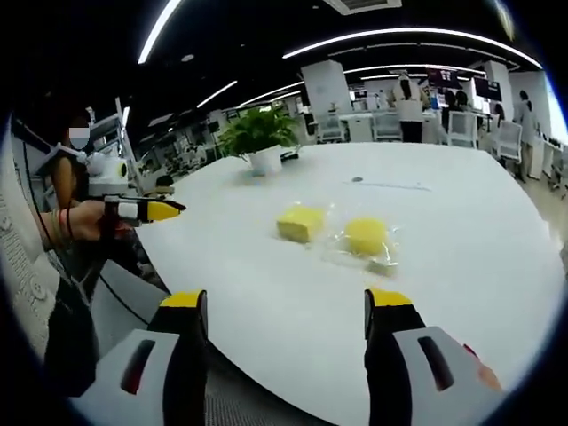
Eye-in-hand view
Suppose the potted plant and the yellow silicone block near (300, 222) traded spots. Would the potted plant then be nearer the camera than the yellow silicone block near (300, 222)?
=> Yes
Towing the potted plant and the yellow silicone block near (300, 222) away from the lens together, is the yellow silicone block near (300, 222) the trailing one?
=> Yes
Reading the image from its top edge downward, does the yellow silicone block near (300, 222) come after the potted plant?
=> Yes
